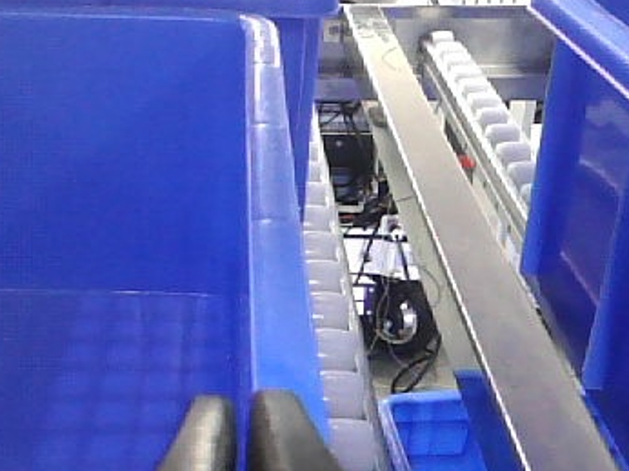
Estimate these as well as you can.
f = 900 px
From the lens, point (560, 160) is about 0.480m away.
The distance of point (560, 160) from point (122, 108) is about 0.227m.
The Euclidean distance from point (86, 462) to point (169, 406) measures 0.048m.
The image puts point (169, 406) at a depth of 0.404m.
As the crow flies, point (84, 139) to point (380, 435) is 0.203m.
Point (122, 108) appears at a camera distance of 0.433m.
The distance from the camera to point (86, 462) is 0.372m.
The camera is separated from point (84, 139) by 0.438m.
